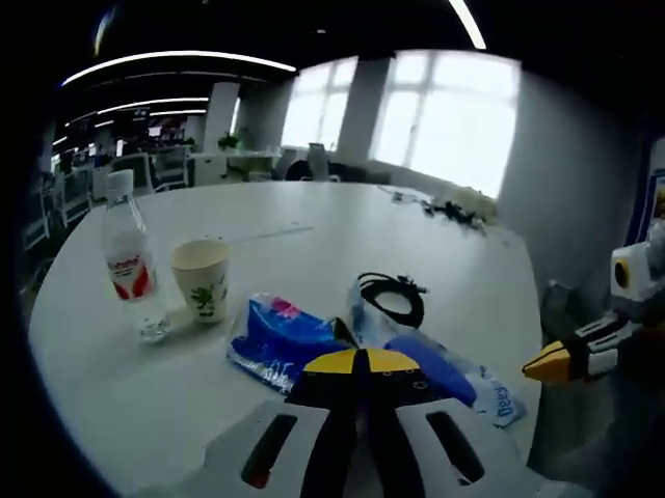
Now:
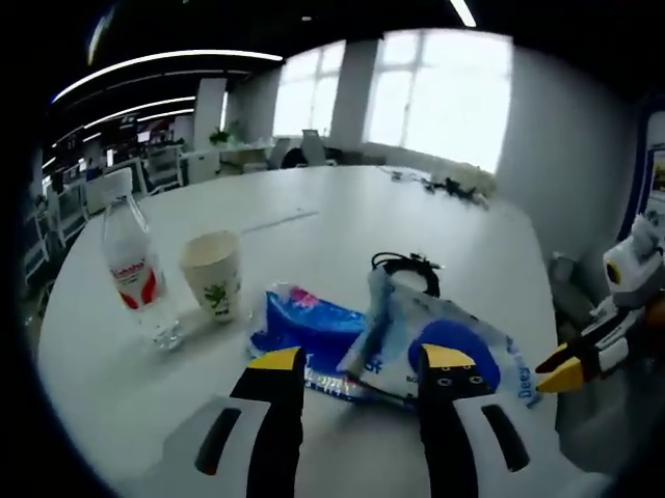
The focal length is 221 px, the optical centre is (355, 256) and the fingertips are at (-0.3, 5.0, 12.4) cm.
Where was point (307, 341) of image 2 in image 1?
[284, 351]
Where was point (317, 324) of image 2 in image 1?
[297, 335]
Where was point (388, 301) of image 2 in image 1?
[359, 319]
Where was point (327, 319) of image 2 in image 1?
[307, 331]
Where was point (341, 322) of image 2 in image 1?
[320, 335]
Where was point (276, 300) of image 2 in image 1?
[258, 309]
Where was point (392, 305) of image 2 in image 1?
[362, 323]
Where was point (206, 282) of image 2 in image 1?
[193, 285]
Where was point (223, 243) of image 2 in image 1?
[213, 251]
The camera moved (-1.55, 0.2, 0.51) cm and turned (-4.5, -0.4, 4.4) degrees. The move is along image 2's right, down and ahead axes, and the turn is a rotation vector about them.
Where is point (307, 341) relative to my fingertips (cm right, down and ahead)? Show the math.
In image 1: (284, 351)
Lens distortion: too large to triangulate
Depth by eye: about 19.3 cm
Right of the camera: about -4.5 cm
Down from the camera: about 8.1 cm
Offset = (right, down, depth) - fingertips = (-4.5, 8.1, 19.3) - (-0.3, 5.0, 12.4) = (-4.2, 3.1, 6.9) cm
Is that point where the fingertips would close? no
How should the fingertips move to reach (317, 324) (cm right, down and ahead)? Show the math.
In image 1: (297, 335)
Lens distortion: too large to triangulate
Depth by eye: about 20.8 cm
Right of the camera: about -3.7 cm
Down from the camera: about 6.7 cm
Offset = (right, down, depth) - fingertips = (-3.7, 6.7, 20.8) - (-0.3, 5.0, 12.4) = (-3.4, 1.7, 8.4) cm
Is that point where the fingertips would close? no
